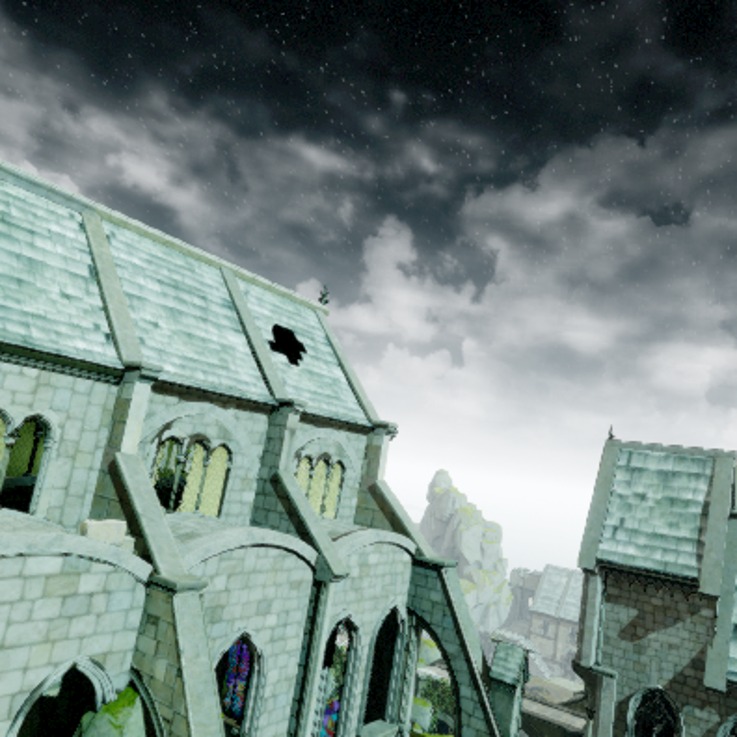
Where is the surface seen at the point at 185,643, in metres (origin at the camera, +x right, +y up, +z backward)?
(-4.01, -6.19, -13.91)

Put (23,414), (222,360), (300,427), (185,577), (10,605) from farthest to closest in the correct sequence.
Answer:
1. (300,427)
2. (222,360)
3. (23,414)
4. (185,577)
5. (10,605)

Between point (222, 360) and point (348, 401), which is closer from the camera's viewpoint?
point (222, 360)

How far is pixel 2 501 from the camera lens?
27.8 metres

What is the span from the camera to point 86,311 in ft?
61.2

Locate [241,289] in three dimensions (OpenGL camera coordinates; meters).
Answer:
(-5.28, 3.36, -26.44)

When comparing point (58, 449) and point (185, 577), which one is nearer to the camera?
point (185, 577)

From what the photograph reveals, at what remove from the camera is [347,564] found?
20.8 metres

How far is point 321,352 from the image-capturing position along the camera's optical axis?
28160 millimetres

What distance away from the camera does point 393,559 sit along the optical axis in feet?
75.2

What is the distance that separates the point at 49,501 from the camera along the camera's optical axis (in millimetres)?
16618

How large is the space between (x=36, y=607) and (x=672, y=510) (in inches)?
880

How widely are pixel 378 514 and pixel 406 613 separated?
13.5 ft

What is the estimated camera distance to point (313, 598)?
1932 cm

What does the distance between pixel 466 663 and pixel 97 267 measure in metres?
18.6

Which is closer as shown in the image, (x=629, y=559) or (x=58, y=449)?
(x=58, y=449)

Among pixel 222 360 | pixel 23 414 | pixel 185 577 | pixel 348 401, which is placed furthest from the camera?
pixel 348 401

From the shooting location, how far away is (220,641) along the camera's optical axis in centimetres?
1682

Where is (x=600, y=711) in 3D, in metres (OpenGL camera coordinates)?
(9.41, -13.86, -22.93)

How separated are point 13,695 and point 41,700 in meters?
20.1

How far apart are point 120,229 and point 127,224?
43 centimetres

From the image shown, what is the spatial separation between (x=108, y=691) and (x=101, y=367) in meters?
8.09

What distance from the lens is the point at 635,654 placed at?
22.8 metres
